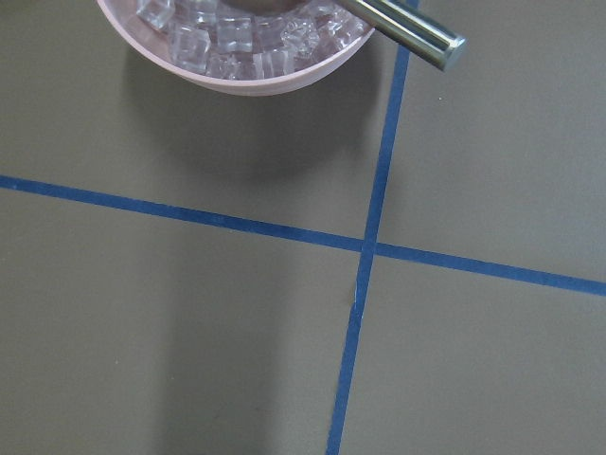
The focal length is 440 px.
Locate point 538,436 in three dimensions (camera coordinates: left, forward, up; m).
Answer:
(-0.179, 0.334, -0.161)

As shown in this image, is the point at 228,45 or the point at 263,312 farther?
the point at 263,312

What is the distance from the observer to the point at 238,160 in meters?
0.350

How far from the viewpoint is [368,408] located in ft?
1.111

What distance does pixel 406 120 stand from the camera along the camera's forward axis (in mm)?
347

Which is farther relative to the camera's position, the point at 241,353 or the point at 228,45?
the point at 241,353

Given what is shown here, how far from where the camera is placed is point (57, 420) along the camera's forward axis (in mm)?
345

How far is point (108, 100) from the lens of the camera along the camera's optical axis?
355 mm

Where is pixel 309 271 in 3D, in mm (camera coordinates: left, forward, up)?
(-4, 344, -36)

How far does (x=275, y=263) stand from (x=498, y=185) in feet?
0.609

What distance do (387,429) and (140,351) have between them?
202mm

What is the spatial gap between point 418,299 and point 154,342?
21.0 cm

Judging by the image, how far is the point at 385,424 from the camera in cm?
33.8

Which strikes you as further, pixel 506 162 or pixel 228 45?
pixel 506 162

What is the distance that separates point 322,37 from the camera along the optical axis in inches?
11.54

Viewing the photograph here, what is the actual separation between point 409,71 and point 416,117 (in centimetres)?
3.7

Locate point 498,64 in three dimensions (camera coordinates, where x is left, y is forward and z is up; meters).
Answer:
(-0.154, 0.347, 0.128)

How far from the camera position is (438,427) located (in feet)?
1.104

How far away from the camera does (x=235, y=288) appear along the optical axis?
1.133ft

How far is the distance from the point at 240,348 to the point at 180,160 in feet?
0.513

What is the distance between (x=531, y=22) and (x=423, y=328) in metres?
0.257
